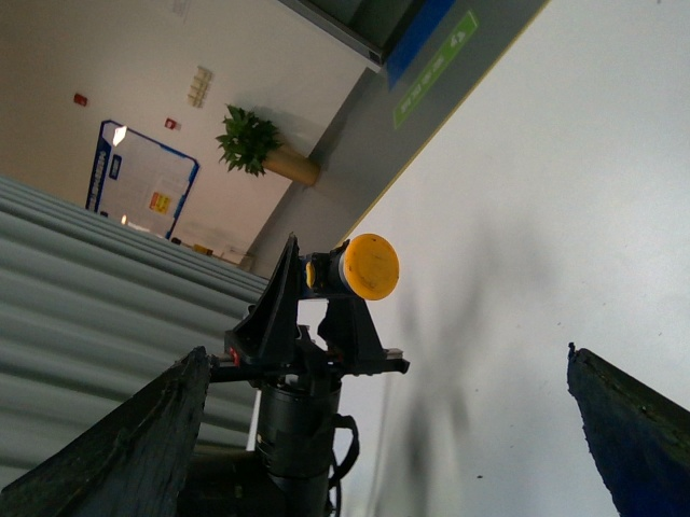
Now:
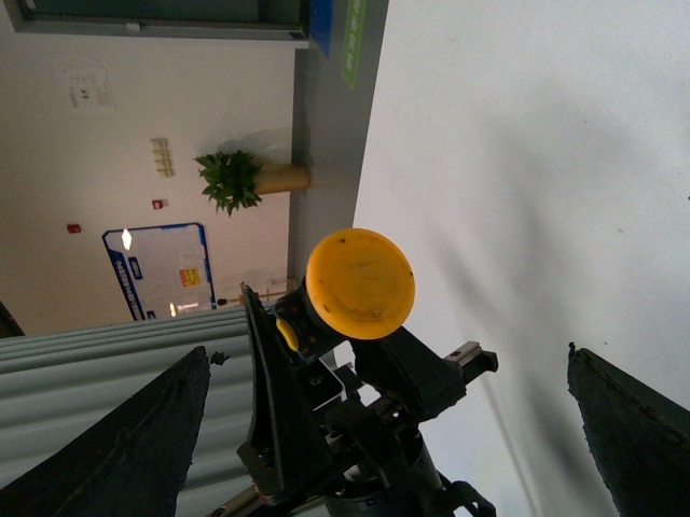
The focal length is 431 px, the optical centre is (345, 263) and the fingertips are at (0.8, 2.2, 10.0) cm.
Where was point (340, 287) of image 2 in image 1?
[361, 261]
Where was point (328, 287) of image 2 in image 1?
[356, 258]
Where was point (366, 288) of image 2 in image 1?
[373, 270]
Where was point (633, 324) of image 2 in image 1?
[497, 385]
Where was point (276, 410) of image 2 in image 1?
[277, 313]
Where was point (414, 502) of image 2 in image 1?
[319, 415]
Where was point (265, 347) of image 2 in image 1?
[289, 275]
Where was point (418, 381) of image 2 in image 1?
[361, 346]
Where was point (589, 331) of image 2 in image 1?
[471, 380]
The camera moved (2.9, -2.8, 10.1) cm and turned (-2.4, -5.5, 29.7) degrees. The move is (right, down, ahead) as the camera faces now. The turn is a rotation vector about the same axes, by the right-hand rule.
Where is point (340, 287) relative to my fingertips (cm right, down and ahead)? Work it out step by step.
Same point in image 1: (361, 261)
Lens distortion: small
Corrected for the turn = (361, 261) rotated by (2.4, 5.5, -29.7) degrees = (393, 225)
Shift in y = 225 - 287 = -62 px
Pixels from centre = 225 - 263 = -38 px
Depth = (focal length * move down - pixels from centre * move ahead) / shift = (431 * (-2.8) - (-38) * 10.1) / (-62) = (-1206.8 - (-383.8)) / (-62) = -823 / (-62) = 13.3 cm
Right of the camera = (x - centre x) * depth / focal length = (340 - 345) * 13.3 / 431 = -0.2 cm
Down from the camera = (y - centre y) * depth / focal length = (287 - 263) * 13.3 / 431 = 0.7 cm
Offset = (right, down, depth) - fingertips = (-0.2, 0.7, 13.3) - (0.8, 2.2, 10.0) = (-1.0, -1.5, 3.3) cm
Between the fingers? no
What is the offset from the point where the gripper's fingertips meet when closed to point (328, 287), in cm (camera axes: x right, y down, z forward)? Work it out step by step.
Same point in image 1: (356, 258)
Lens distortion: small
Corrected for the turn = (356, 258) rotated by (2.4, 5.5, -29.7) degrees = (387, 225)
Shift in y = 225 - 287 = -62 px
Pixels from centre = 225 - 263 = -38 px
Depth = (focal length * move down - pixels from centre * move ahead) / shift = (431 * (-2.8) - (-38) * 10.1) / (-62) = (-1206.8 - (-383.8)) / (-62) = -823 / (-62) = 13.3 cm
Right of the camera = (x - centre x) * depth / focal length = (328 - 345) * 13.3 / 431 = -0.5 cm
Down from the camera = (y - centre y) * depth / focal length = (287 - 263) * 13.3 / 431 = 0.7 cm
Offset = (right, down, depth) - fingertips = (-0.5, 0.7, 13.3) - (0.8, 2.2, 10.0) = (-1.3, -1.5, 3.3) cm
Between the fingers? no
